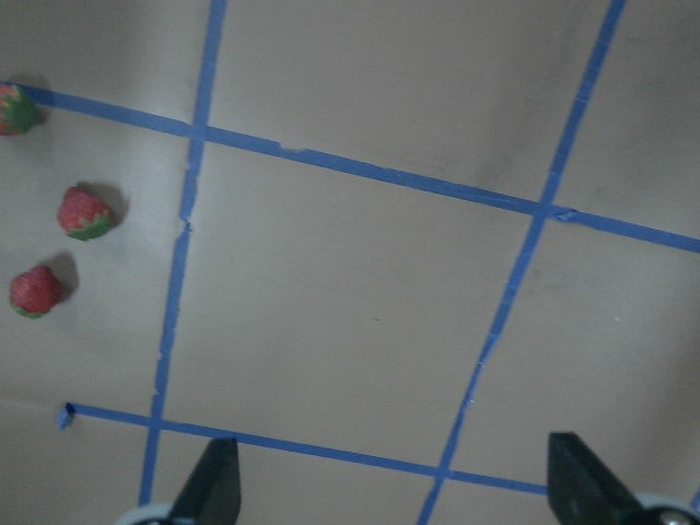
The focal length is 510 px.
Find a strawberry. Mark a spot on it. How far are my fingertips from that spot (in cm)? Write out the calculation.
Where the fingertips would meet: at (390, 447), depth ≈ 16.0 cm
Strawberry: at (35, 290), depth ≈ 34.3 cm
Ahead = object depth − fingertip depth = 34.3 − 16.0 = 18.3 cm
Right of the fingertips ≈ -22.6 cm
Down from the fingertips ≈ -4.0 cm
Distance = √(ahead² + right² + down²) = √(18.3² + (-22.6)² + (-4.0)²) = 29.4 cm
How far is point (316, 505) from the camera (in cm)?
44.4
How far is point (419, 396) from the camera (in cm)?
40.9
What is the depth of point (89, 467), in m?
0.425
